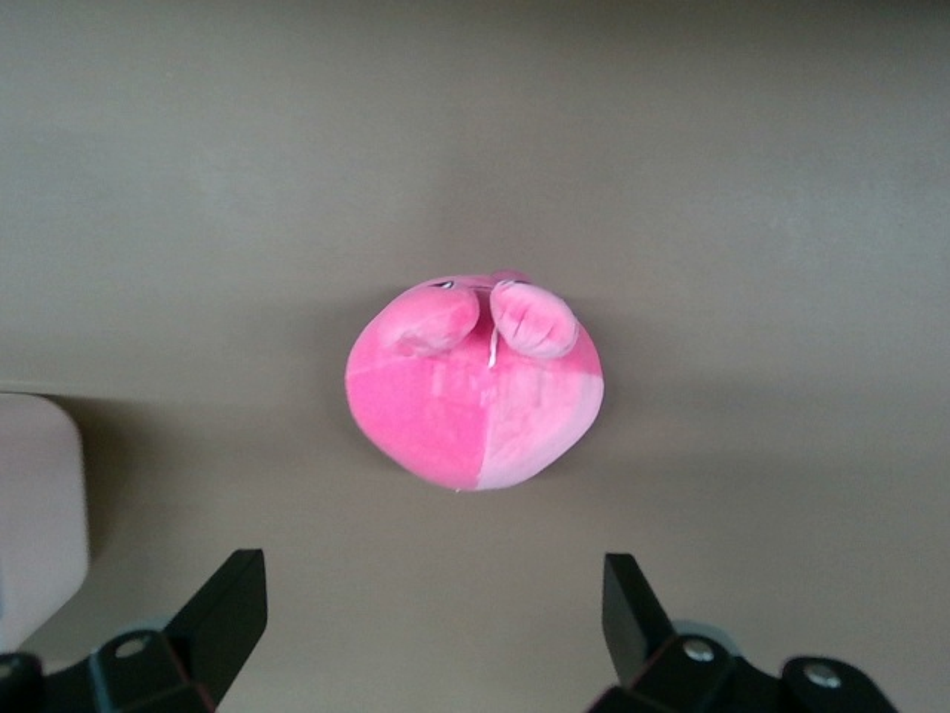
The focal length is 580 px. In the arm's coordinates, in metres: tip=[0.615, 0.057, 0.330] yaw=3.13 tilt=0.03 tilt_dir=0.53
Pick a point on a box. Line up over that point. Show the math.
Box: at (37, 505)
Going straight down, the gripper lands at: (465, 411)
Offset right in the picture ≈ -0.329 m
Offset up in the picture ≈ -0.084 m
Picture right, in the arm's axes = (cos(yaw), sin(yaw)) = (cos(3.13), sin(3.13)) = (-1.000, 0.012)
Picture up, in the arm's axes = (-sin(yaw), cos(yaw)) = (-0.012, -1.000)
Move = offset right × picture right + offset up × picture up = -0.329 × (-1.000, 0.012) + (-0.084) × (-0.012, -1.000) = (0.330, 0.080) m
Target = tip + move = (0.615, 0.057) + (0.330, 0.080) = (0.945, 0.137) m
Distance to move = √(0.330² + 0.080²) = 0.340 m
Lined up to begin with (within 0.02 m)? 0.340 ≥ 0.02, so no
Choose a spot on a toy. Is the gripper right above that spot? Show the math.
Toy: at (475, 389)
Going straight down, the gripper lands at: (465, 411)
Offset right in the picture ≈ 0.007 m
Offset up in the picture ≈ 0.015 m
Picture right, in the arm's axes = (cos(yaw), sin(yaw)) = (cos(3.13), sin(3.13)) = (-1.000, 0.012)
Picture up, in the arm's axes = (-sin(yaw), cos(yaw)) = (-0.012, -1.000)
Move = offset right × picture right + offset up × picture up = 0.007 × (-1.000, 0.012) + 0.015 × (-0.012, -1.000) = (-0.007, -0.015) m
Target = tip + move = (0.615, 0.057) + (-0.007, -0.015) = (0.608, 0.042) m
Distance to move = √((-0.007)² + (-0.015)²) = 0.017 m
Lined up (within 0.02 m)? 0.017 < 0.02, so yes
